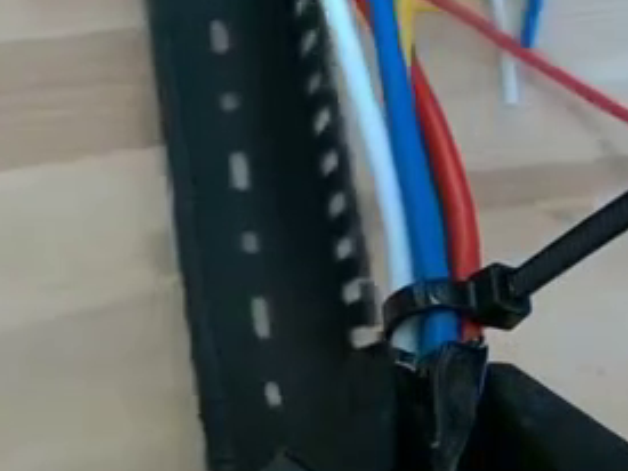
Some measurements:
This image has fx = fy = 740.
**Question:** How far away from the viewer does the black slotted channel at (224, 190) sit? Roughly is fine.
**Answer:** About 0.24 m

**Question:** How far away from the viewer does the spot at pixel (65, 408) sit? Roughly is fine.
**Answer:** About 0.22 m

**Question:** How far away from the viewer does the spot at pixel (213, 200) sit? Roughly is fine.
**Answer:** About 0.24 m

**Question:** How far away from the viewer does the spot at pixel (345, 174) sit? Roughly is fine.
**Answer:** About 0.24 m

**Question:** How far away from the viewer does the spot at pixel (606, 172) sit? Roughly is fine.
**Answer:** About 0.27 m

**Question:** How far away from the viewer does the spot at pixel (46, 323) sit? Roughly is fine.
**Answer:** About 0.22 m

